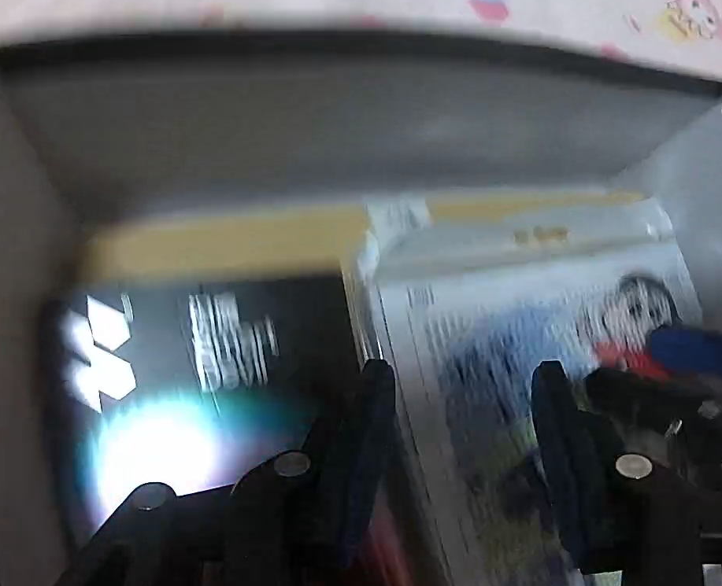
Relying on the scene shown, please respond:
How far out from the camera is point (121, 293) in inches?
5.39

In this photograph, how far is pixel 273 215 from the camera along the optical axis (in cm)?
17.5

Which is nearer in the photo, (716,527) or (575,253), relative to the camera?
(716,527)

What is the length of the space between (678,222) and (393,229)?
0.522 feet

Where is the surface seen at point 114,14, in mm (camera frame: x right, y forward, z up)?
(-129, 186, 128)

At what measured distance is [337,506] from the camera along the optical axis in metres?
0.07

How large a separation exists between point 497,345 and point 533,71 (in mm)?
96

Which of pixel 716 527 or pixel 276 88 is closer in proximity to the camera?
pixel 716 527

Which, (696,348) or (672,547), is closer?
(672,547)

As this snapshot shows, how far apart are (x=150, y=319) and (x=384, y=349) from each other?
0.246ft

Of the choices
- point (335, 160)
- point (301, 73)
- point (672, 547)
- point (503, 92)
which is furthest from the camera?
point (335, 160)

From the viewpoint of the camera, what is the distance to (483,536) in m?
0.15

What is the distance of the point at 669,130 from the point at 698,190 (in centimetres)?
3.5

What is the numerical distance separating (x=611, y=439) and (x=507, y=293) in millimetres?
98

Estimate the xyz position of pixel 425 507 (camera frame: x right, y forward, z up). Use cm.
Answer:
(1.8, 14.6, -7.0)

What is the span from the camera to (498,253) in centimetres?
18.3

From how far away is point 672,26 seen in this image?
0.997ft

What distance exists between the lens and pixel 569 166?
22.1cm

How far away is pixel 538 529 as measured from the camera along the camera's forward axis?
152 mm

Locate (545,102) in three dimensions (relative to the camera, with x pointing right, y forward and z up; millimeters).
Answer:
(66, 159, 70)

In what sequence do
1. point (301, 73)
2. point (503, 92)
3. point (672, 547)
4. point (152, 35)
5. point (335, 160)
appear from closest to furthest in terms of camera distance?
point (672, 547)
point (152, 35)
point (301, 73)
point (503, 92)
point (335, 160)

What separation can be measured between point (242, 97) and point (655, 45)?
344 mm

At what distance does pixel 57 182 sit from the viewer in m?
0.15
